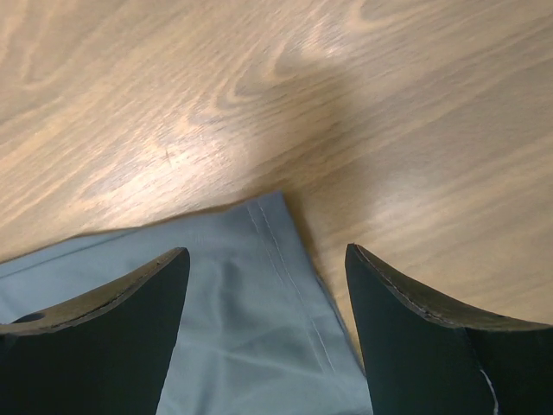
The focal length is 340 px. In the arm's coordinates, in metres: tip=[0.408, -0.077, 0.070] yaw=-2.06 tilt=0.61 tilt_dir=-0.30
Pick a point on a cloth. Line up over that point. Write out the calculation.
Cloth: pixel (263, 346)
Where the gripper would land: (276, 229)
Error right in the picture: about -0.010 m
Error up in the picture: about -0.079 m
Picture right, in the arm's axes = (cos(yaw), sin(yaw)) = (cos(-2.06), sin(-2.06)) = (-0.470, -0.883)
Picture up, in the arm's axes = (-sin(yaw), cos(yaw)) = (0.883, -0.470)
Move = error right * picture right + error up * picture up = -0.010 * (-0.470, -0.883) + (-0.079) * (0.883, -0.470) = (-0.065, 0.046) m
New position = tip + move = (0.408, -0.077) + (-0.065, 0.046) = (0.343, -0.031) m
Distance to move = sqrt((-0.065)^2 + 0.046^2) = 0.080 m
Already lined up (within 0.02 m)? 0.080 >= 0.02, so no
